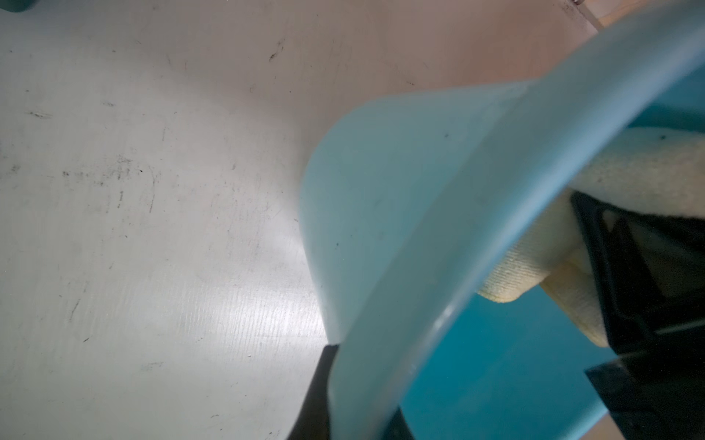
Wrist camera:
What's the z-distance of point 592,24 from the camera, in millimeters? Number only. 425
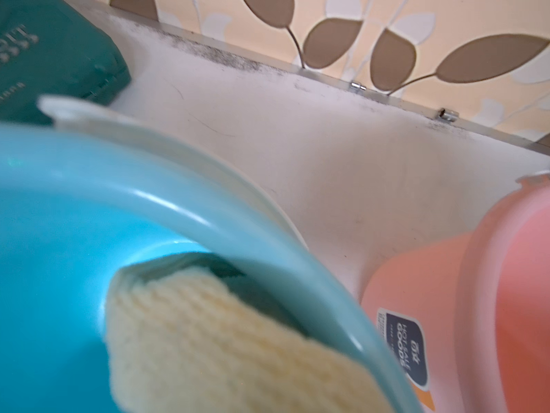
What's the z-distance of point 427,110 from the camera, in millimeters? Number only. 434
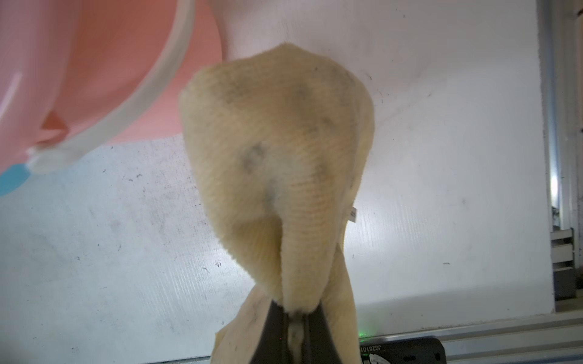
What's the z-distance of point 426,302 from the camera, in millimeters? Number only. 262
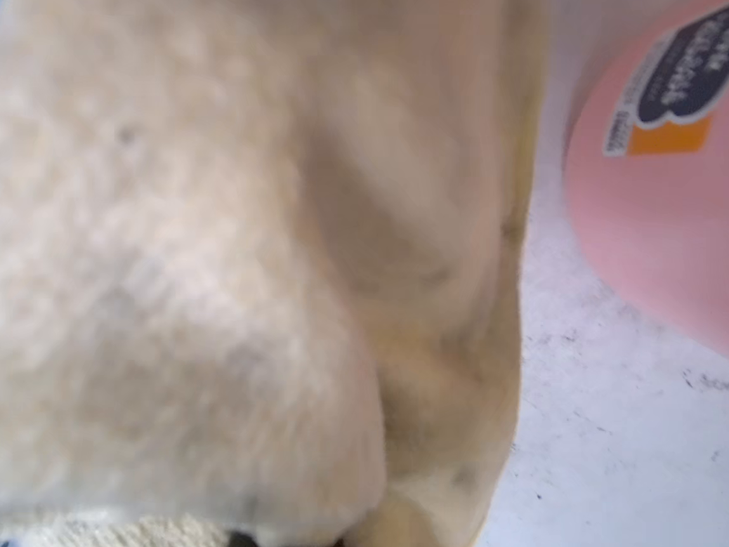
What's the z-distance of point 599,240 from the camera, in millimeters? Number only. 253
